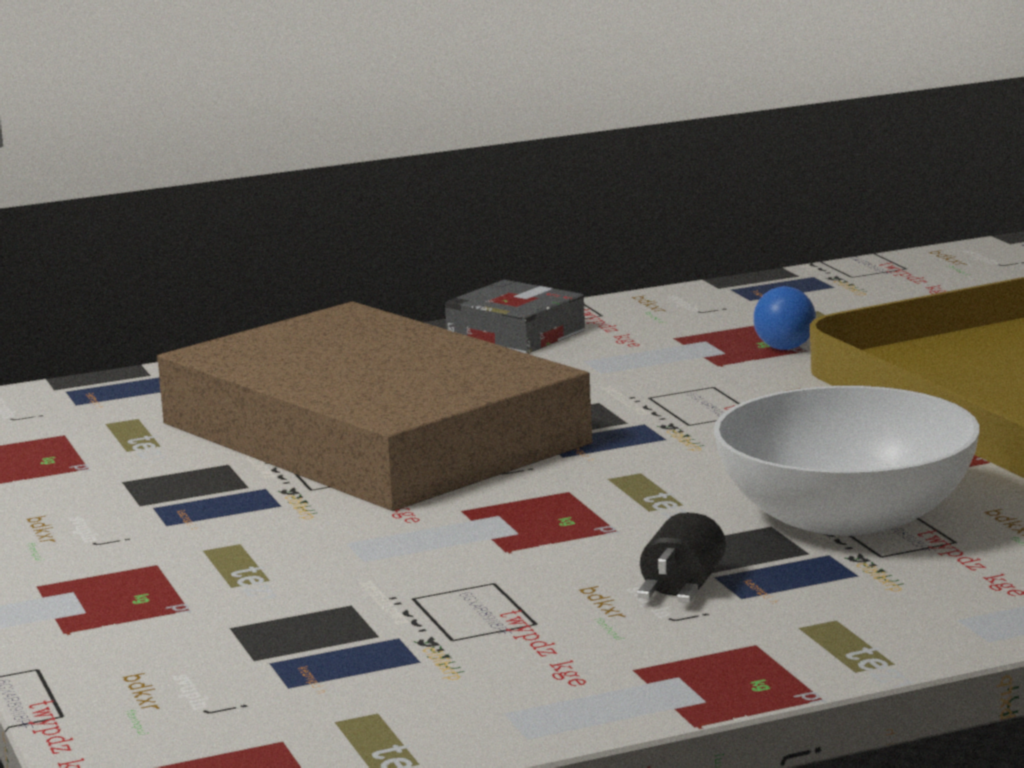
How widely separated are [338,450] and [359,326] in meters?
0.19

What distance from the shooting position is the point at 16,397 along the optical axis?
1752 millimetres

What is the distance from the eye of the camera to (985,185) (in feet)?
19.51

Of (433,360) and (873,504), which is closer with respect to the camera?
(873,504)

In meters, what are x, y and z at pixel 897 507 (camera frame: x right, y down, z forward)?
(0.209, 0.067, 1.411)

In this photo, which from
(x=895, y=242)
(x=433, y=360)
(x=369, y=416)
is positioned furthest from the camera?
(x=895, y=242)

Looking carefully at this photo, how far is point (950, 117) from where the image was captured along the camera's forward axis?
6631mm

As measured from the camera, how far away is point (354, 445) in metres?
1.53

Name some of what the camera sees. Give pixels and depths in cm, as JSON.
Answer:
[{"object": "box", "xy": [517, 315], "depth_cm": 179.0}, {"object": "charger", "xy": [681, 556], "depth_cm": 136.7}]

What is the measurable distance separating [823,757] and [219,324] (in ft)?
13.06

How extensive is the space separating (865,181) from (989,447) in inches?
178.86

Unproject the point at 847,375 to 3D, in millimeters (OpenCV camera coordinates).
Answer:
(216, -5, 1680)

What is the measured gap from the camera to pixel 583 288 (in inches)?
208.01

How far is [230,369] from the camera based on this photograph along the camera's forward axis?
5.362 feet

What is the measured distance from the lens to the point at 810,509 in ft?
4.64

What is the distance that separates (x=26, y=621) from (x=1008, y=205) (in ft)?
15.15

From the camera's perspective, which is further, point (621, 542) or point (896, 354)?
point (896, 354)

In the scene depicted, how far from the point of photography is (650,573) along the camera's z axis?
1.38 m
